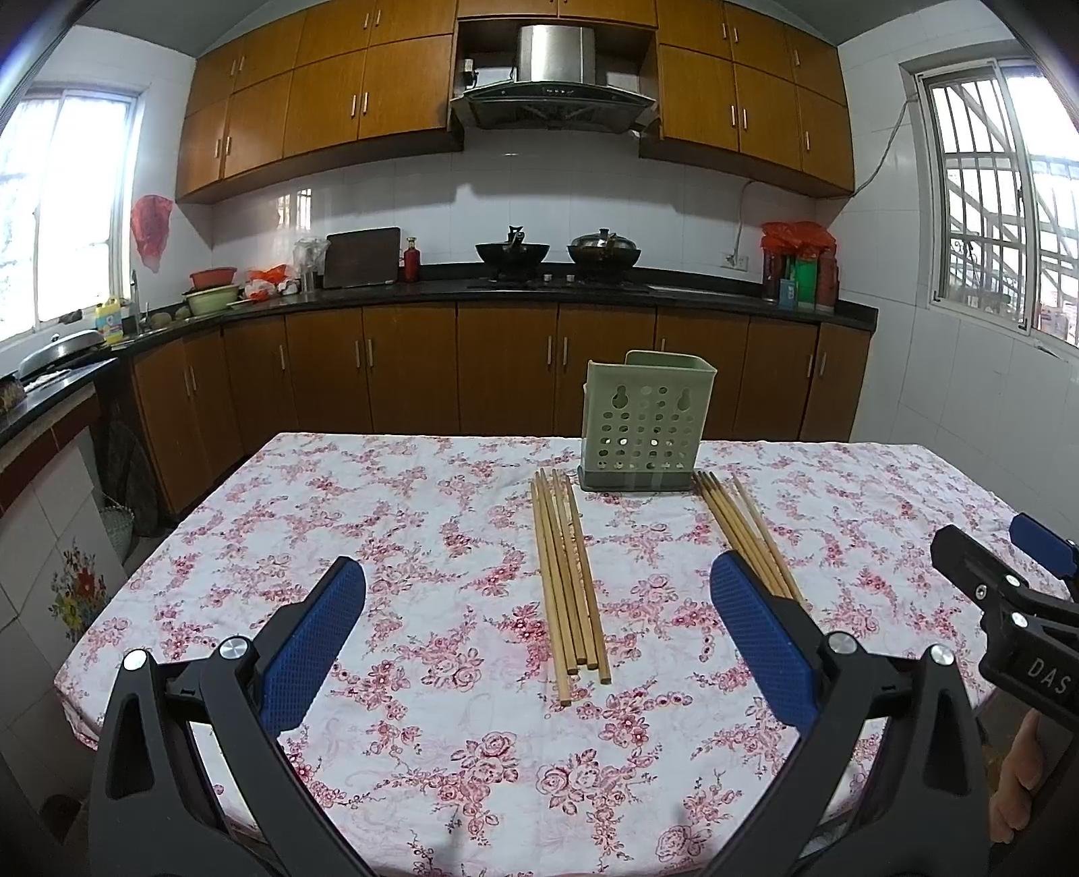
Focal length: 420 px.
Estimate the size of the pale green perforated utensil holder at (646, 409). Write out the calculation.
Actual span: about 15.9 cm
Edge pixels: (642, 491), (652, 351)
Apparent span = sqrt((652 - 642)^2 + (491 - 351)^2) = 140 px
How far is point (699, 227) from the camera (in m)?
1.879
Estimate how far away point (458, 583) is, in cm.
31.7
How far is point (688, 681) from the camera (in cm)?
22.9
